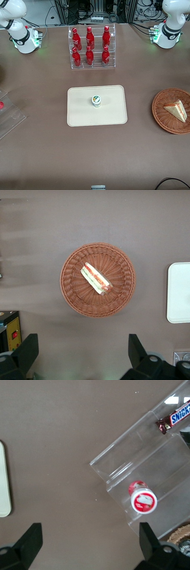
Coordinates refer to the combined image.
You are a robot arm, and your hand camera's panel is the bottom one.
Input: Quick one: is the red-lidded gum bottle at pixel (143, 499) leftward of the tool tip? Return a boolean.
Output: false
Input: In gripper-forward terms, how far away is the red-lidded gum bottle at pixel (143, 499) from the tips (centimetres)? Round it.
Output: approximately 20 cm
